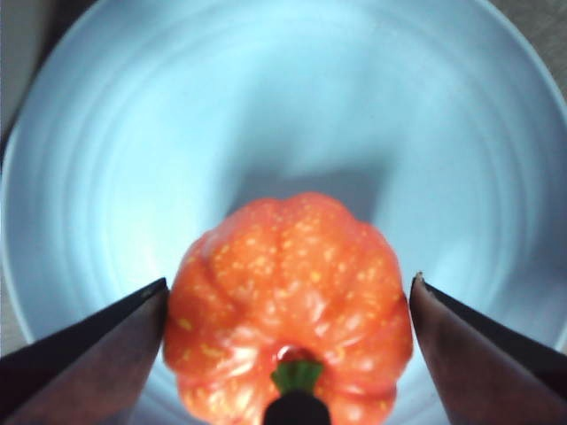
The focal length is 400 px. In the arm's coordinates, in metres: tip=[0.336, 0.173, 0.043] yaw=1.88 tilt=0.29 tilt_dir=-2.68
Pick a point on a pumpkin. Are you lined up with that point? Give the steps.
Pumpkin: at (288, 300)
Where the gripper would land: (290, 288)
Offset right in the picture ≈ 0.000 m
Offset up in the picture ≈ 0.004 m
Picture right, in the arm's axes = (cos(yaw), sin(yaw)) = (cos(1.88), sin(1.88)) = (-0.304, 0.953)
Picture up, in the arm's axes = (-sin(yaw), cos(yaw)) = (-0.953, -0.304)
Move = offset right · picture right + offset up · picture up = 0.000 · (-0.304, 0.953) + 0.004 · (-0.953, -0.304) = (-0.004, -0.001) m
Goal = tip + move = (0.336, 0.173) + (-0.004, -0.001) = (0.332, 0.172) m
Length of the move = √((-0.004)² + (-0.001)²) = 0.004 m
Lined up (within 0.02 m)? 0.004 < 0.02, so yes
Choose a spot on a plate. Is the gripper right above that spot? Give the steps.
Plate: at (133, 133)
Where the gripper would land: (290, 288)
Offset right in the picture ≈ -0.062 m
Offset up in the picture ≈ 0.052 m
Picture right, in the arm's axes = (cos(yaw), sin(yaw)) = (cos(1.88), sin(1.88)) = (-0.304, 0.953)
Picture up, in the arm's axes = (-sin(yaw), cos(yaw)) = (-0.953, -0.304)
Move = offset right · picture right + offset up · picture up = -0.062 · (-0.304, 0.953) + 0.052 · (-0.953, -0.304) = (-0.031, -0.075) m
Goal = tip + move = (0.336, 0.173) + (-0.031, -0.075) = (0.305, 0.098) m
Length of the move = √((-0.031)² + (-0.075)²) = 0.081 m
Lined up (within 0.02 m)? 0.081 ≥ 0.02, so no
